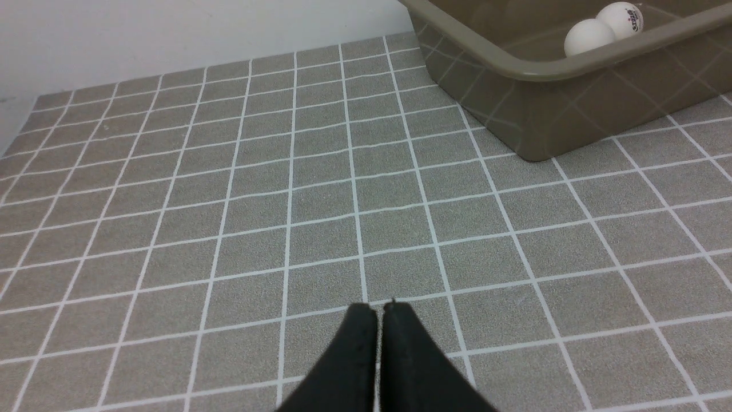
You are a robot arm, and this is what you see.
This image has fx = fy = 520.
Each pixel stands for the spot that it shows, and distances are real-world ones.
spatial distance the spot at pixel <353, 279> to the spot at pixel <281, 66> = 31.0cm
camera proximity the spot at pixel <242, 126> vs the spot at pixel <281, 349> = The spot at pixel <281, 349>
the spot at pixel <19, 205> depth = 41.1cm
